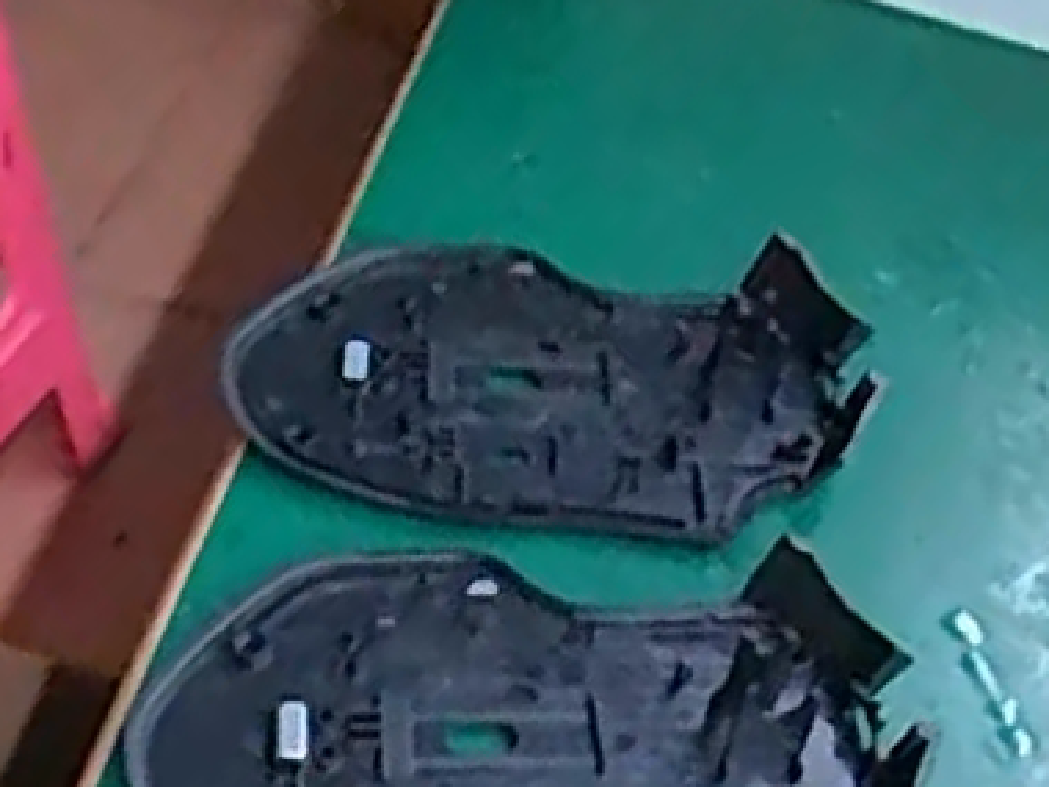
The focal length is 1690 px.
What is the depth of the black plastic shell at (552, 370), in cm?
31.8
